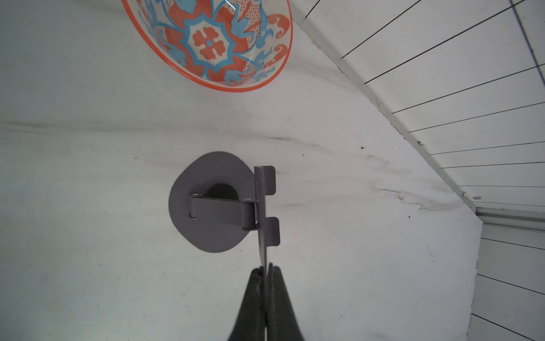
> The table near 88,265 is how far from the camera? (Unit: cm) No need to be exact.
13
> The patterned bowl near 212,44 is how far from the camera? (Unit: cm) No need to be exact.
17
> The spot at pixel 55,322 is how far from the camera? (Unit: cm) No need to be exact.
12
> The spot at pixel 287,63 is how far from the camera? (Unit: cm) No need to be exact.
21
